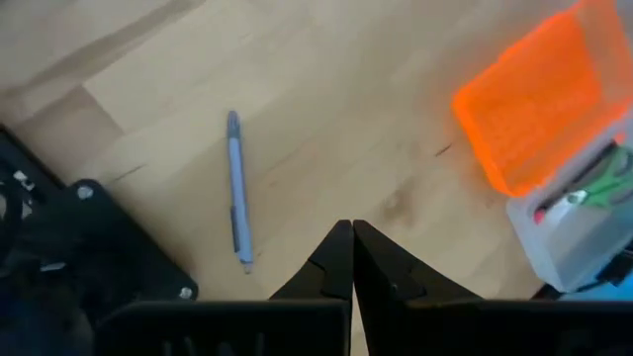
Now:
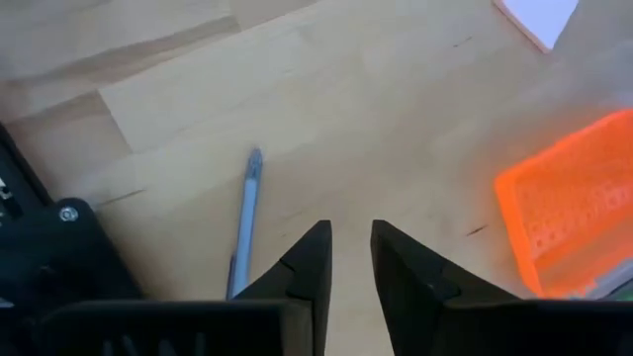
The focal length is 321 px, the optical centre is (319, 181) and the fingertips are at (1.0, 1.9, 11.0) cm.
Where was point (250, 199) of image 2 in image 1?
[236, 155]
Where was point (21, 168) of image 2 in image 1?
[34, 162]
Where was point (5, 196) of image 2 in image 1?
[29, 187]
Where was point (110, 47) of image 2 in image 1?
[81, 45]
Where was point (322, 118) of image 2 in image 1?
[285, 73]
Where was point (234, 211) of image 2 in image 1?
[224, 169]
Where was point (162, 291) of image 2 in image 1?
[181, 248]
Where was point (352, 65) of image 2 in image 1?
[302, 21]
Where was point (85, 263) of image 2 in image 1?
[109, 231]
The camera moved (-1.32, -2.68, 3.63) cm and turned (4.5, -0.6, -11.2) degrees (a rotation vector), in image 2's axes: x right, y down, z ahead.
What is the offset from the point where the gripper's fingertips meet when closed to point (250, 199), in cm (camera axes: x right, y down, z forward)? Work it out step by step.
In image 1: (236, 155)
Lens distortion: small
Without the rotation = (236, 155) rotated by (-4.5, 0.6, 11.2) degrees = (244, 165)
Disparity in y = 165 − 199 = -34 px
Pixels from centre = 165 − 181 = -16 px
Depth = (focal length × move down − pixels from centre × move ahead) / disparity = (321 × (-2.68) − (-16) × 3.63) / (-34) = (-860.28 − (-58.08)) / (-34) = -802.2 / (-34) = 23.6 cm
Right of the camera = (x − centre x) × depth / focal length = (250 − 319) × 23.6 / 321 = -5.1 cm
Down from the camera = (y − centre y) × depth / focal length = (199 − 181) × 23.6 / 321 = 1.3 cm
Offset = (right, down, depth) − fingertips = (-5.1, 1.3, 23.6) − (1.0, 1.9, 11.0) = (-6.1, -0.6, 12.6) cm
Between the fingers? no
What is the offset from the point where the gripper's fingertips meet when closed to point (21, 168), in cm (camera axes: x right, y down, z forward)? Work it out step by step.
In image 1: (34, 162)
Lens distortion: small
Without the rotation = (34, 162) rotated by (-4.5, 0.6, 11.2) degrees = (49, 133)
Disparity in y = 133 − 168 = -35 px
Pixels from centre = 133 − 181 = -48 px
Depth = (focal length × move down − pixels from centre × move ahead) / disparity = (321 × (-2.68) − (-48) × 3.63) / (-35) = (-860.28 − (-174.24)) / (-35) = -686.04 / (-35) = 19.6 cm
Right of the camera ≈ -18.4 cm
Down from the camera ≈ -0.8 cm
Offset = (right, down, depth) − fingertips = (-18.4, -0.8, 19.6) − (1.0, 1.9, 11.0) = (-19.4, -2.7, 8.6) cm
Between the fingers? no
